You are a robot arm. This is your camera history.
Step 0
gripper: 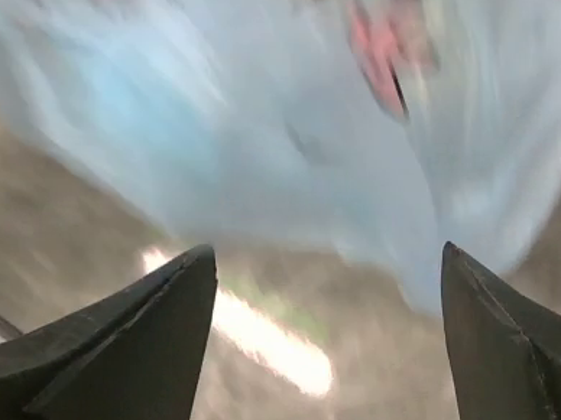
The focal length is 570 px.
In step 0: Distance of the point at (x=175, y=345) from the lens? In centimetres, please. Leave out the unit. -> 11.9
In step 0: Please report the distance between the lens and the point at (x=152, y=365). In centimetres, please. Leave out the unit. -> 10.7
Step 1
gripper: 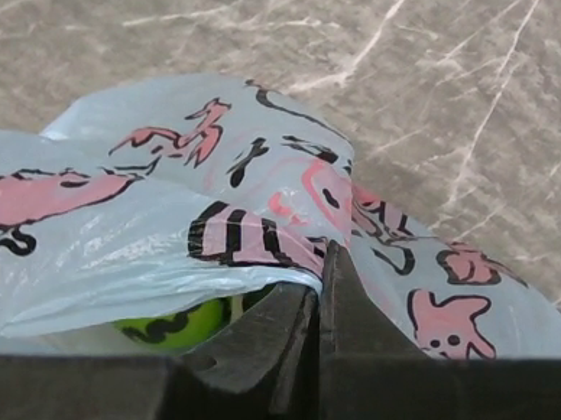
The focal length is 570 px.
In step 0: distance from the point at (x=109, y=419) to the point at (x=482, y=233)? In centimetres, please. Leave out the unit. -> 25.7
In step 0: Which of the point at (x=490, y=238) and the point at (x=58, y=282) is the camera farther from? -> point at (x=58, y=282)
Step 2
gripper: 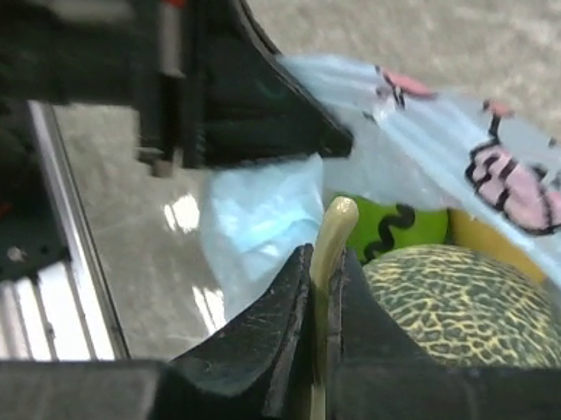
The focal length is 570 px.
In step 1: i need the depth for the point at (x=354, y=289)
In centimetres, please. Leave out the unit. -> 11.0
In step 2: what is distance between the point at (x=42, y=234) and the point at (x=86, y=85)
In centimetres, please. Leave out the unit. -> 28.0
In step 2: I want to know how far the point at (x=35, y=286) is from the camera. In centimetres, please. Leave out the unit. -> 48.6
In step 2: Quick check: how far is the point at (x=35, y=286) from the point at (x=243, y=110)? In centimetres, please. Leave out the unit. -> 30.3
